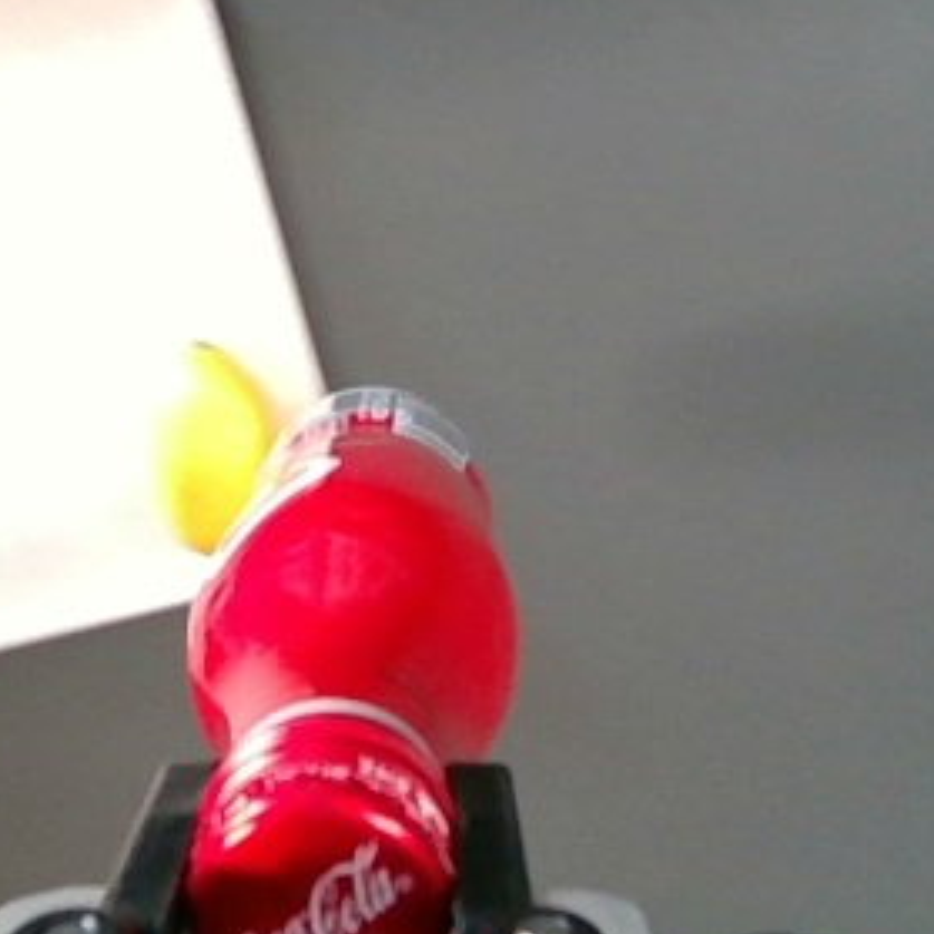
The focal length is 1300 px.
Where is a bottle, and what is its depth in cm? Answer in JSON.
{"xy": [353, 644], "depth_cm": 15.8}
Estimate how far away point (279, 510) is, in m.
0.181
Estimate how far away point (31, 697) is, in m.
0.546
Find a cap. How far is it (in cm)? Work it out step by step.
Position in the image: (323, 841)
Opposite edges: (189, 868), (453, 868)
Size in the image = 453 - 189 = 264 px
Real size ≈ 2.5 cm
Depth = focal length × real size / size in the image = 1300 × 2.5 / 264 = 12.3 cm
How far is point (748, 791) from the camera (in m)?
0.558
